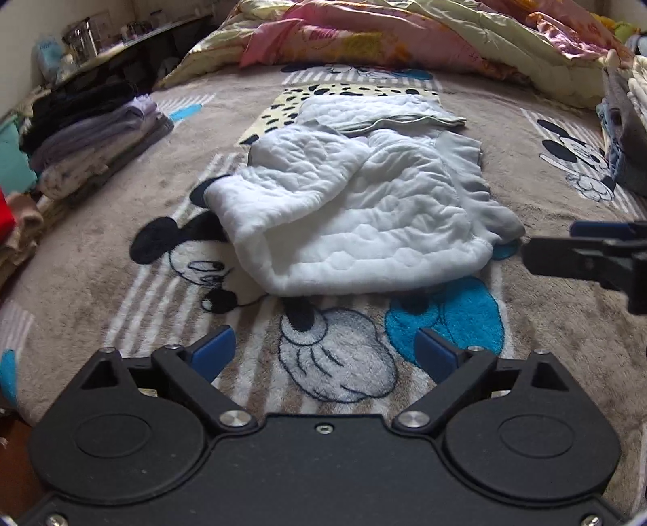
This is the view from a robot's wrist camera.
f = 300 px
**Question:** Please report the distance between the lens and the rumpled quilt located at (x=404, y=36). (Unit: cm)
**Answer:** 53.7

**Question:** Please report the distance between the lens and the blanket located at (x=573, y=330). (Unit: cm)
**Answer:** 18.3

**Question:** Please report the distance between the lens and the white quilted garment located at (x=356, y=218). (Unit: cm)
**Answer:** 26.0

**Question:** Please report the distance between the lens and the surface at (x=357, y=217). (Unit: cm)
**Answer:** 26.1

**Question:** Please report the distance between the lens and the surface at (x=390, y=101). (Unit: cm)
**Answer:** 41.0

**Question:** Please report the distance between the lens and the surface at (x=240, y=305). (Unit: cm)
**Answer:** 22.5

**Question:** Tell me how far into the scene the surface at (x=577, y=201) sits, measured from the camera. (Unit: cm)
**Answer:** 27.7

